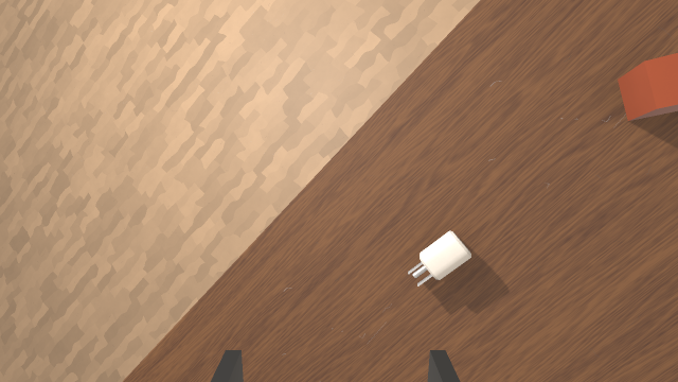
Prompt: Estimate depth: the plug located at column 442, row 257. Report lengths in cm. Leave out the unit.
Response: 26.3

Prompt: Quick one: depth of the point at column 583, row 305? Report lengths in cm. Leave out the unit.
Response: 25.8

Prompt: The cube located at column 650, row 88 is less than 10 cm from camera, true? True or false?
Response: False.

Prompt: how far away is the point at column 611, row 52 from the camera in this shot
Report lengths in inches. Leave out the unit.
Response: 10.2

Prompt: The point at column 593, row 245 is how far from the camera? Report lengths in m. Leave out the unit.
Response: 0.257

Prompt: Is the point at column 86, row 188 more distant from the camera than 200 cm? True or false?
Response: False.

